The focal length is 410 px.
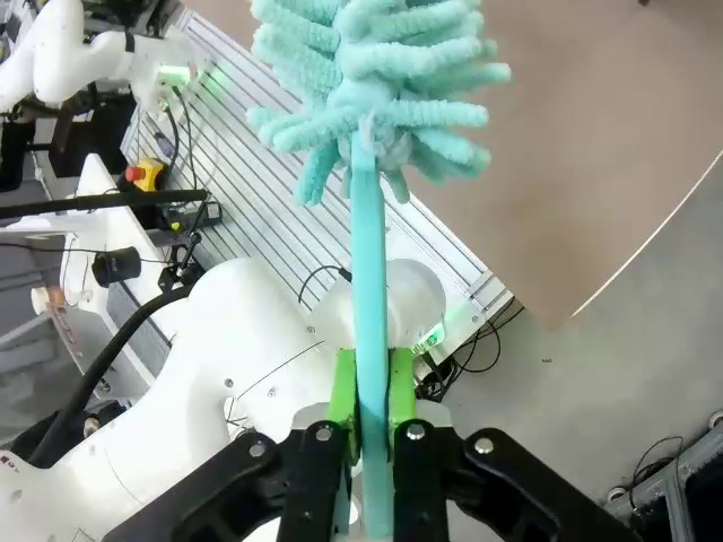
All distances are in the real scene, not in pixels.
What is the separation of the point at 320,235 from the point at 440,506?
2.316 ft

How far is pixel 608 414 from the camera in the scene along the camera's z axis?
47.91 inches

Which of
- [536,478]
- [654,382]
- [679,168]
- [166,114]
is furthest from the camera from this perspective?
[654,382]

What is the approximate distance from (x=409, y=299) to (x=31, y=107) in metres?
2.584

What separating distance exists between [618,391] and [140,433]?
1.431 metres

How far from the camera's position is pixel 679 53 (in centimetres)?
31.5

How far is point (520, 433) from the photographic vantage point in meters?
1.391

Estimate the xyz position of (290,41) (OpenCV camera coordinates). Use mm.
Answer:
(-21, -73, 109)

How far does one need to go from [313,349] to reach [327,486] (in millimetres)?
296

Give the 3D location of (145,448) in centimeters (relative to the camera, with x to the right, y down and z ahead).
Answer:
(-19.2, 15.1, 30.6)

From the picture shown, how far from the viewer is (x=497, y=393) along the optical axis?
1.413 metres

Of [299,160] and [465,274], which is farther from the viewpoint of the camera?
[299,160]

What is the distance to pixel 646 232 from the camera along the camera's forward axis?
1.264ft

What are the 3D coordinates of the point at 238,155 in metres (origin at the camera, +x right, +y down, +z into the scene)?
(-0.264, -0.268, 0.828)

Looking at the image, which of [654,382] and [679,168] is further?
[654,382]

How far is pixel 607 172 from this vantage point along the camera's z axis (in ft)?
1.299

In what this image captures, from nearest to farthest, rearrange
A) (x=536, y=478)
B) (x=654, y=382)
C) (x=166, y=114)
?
(x=536, y=478) → (x=166, y=114) → (x=654, y=382)

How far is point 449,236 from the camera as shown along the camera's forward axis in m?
0.645

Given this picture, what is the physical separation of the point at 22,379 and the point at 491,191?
2735 mm

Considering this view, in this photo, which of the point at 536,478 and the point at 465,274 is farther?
the point at 465,274

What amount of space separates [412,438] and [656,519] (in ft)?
4.765

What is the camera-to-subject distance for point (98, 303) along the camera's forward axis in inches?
41.58

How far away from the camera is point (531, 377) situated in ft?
4.408
